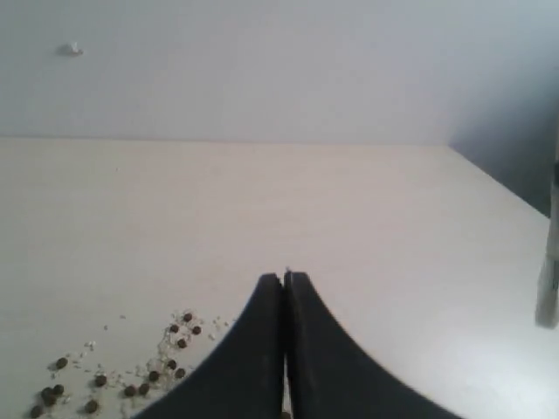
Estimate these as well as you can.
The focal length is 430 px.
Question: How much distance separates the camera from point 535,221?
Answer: Close to 0.873 m.

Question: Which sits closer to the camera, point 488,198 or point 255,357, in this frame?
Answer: Closer: point 255,357

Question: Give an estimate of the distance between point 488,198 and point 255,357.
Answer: About 0.922 m.

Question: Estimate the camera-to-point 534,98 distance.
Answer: 1.087 m from the camera.

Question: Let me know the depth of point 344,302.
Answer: The camera is 0.495 m from point 344,302.

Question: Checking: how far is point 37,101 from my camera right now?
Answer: Its depth is about 0.516 m.

